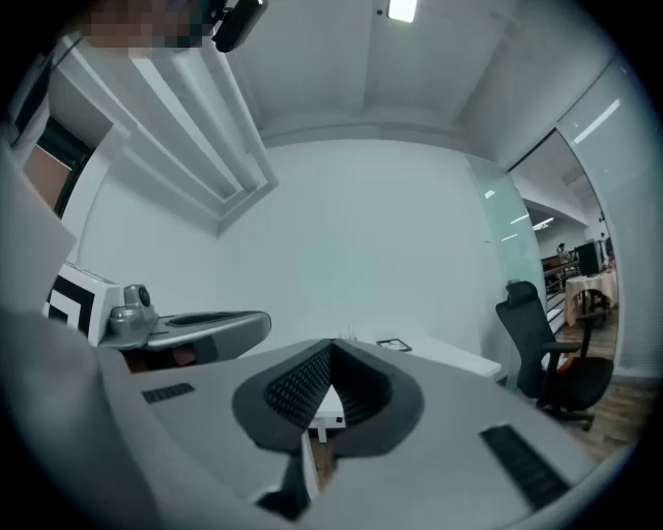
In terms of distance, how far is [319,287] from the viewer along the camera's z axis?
971mm

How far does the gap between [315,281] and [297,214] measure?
488 mm

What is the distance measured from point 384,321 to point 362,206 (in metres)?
0.795

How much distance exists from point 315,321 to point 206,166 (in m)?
1.363

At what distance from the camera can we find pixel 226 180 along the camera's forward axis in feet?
3.410

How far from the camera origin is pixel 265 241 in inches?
40.95

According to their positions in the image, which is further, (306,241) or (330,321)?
(306,241)

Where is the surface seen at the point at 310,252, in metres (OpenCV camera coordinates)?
(-0.148, -0.075, 1.017)

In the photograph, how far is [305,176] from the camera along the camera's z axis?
113.7 cm

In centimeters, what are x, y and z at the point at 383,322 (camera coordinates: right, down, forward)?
(31.8, 36.9, 91.7)

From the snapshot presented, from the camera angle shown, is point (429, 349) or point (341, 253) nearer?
point (429, 349)

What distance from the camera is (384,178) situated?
3.663 feet

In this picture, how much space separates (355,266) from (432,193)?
2.942 ft

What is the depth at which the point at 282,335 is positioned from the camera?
916mm

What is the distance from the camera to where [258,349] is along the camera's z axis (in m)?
0.899

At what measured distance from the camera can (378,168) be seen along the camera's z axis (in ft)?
3.736

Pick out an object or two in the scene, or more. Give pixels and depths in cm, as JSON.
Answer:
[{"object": "table", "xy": [452, 358], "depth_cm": 51.4}]

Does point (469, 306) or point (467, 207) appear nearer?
point (469, 306)
